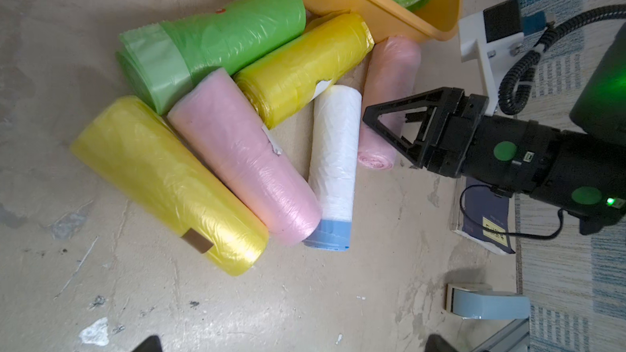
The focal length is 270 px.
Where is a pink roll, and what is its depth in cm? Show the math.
Pixel: (216, 118)
Opposite edges: (192, 90), (314, 228)
Size in the image = √((314 - 192)² + (228 - 90)²) = 184 px
Actual size ≈ 12.7 cm
Depth = focal length × actual size / size in the image = 270 × 12.7 / 184 = 18.6 cm
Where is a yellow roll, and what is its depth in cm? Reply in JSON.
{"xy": [128, 147], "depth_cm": 15.3}
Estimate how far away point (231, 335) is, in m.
0.23
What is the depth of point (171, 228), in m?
0.17
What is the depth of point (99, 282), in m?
0.18
